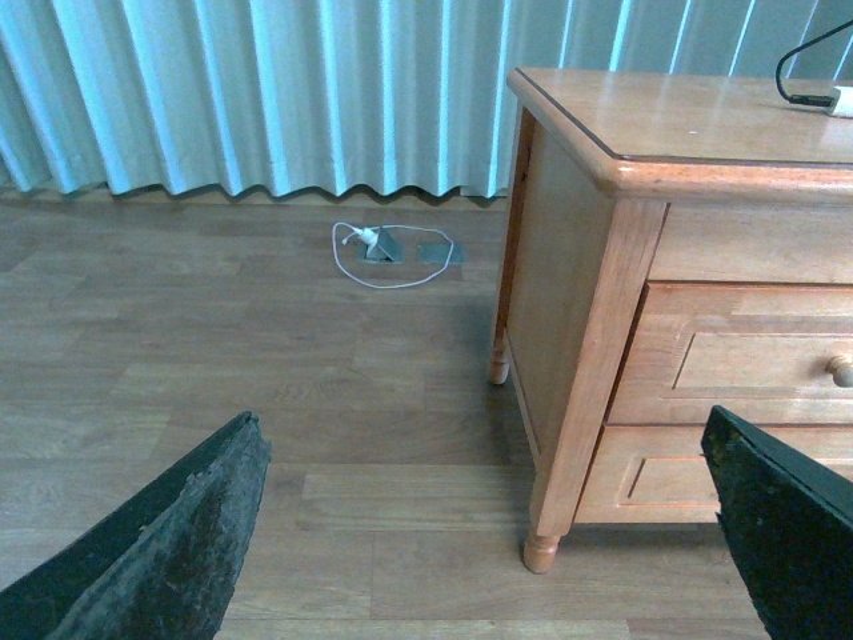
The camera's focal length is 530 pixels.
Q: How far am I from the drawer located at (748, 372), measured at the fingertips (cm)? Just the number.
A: 44.0
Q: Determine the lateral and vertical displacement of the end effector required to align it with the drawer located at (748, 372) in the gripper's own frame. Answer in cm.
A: right 26.8 and down 18.9
